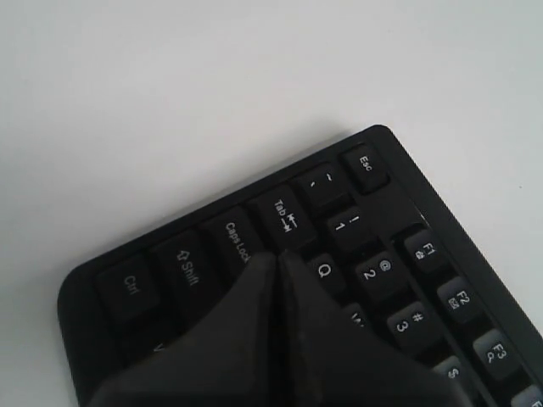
Quick one: lateral offset from the jaws to the keyboard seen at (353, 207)?
(a) 2.9 cm left (b) 2.9 cm right
(b)
Robot self-check: advance 9 cm in gripper direction; still short of the keyboard?
(a) Yes (b) No
(b)
